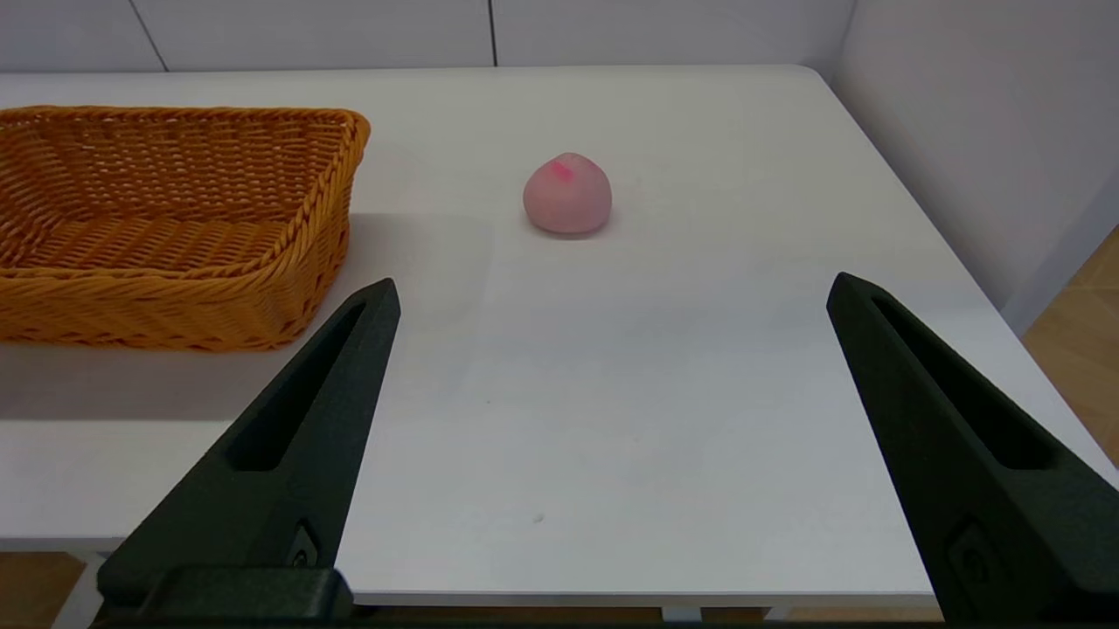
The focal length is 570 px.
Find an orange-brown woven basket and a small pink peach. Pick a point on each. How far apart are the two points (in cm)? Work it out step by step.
Orange-brown woven basket: pixel (174, 223), depth: about 44.3 cm
Small pink peach: pixel (567, 193), depth: about 39.4 cm
Difference across the image: about 31.1 cm
Depth difference = 44.3 - 39.4 = 4.9 cm
Total distance = sqrt(difference across the image^2 + depth difference^2) = sqrt(31.1^2 + 4.9^2) = 31.5 cm
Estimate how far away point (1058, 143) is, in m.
0.34
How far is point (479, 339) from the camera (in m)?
0.35
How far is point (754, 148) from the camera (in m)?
0.51
